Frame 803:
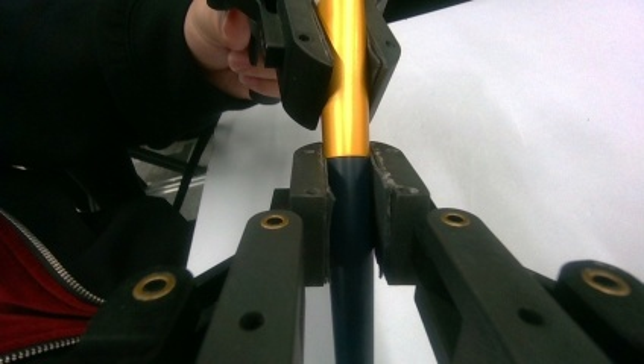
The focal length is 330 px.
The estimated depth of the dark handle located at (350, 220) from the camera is 91 millimeters.
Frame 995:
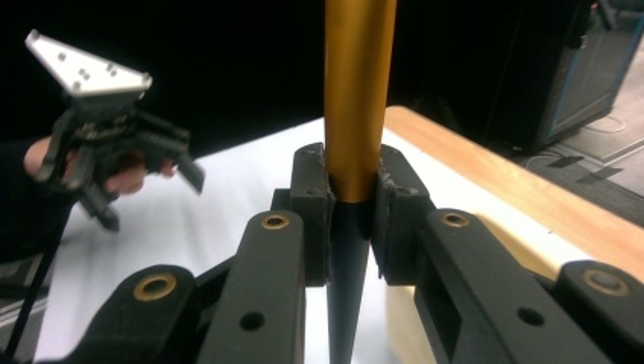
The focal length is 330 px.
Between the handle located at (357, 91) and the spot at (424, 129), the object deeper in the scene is the spot at (424, 129).
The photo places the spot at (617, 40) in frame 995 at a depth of 1513 millimeters.
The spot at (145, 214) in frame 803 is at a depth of 306 millimeters.
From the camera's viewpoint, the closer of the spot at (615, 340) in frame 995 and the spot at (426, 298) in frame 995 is the spot at (615, 340) in frame 995.
